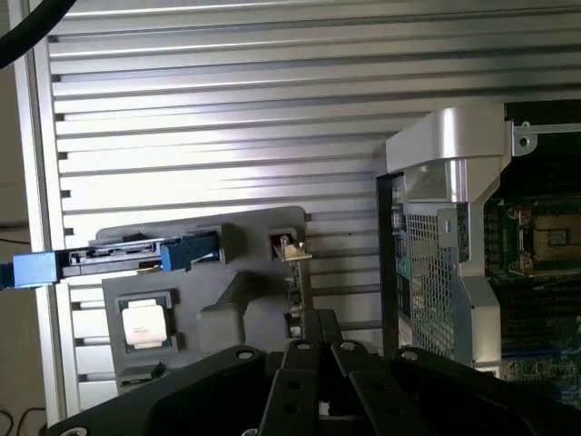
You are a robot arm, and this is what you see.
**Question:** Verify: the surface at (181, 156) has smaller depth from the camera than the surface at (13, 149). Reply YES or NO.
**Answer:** YES

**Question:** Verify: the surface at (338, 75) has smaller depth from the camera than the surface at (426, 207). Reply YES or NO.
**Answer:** NO

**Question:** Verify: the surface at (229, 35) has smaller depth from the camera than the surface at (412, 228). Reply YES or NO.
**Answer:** NO

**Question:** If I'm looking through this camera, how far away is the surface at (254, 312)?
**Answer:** Looks like 371 mm.

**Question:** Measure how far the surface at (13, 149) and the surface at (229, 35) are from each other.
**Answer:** Around 1287 mm.

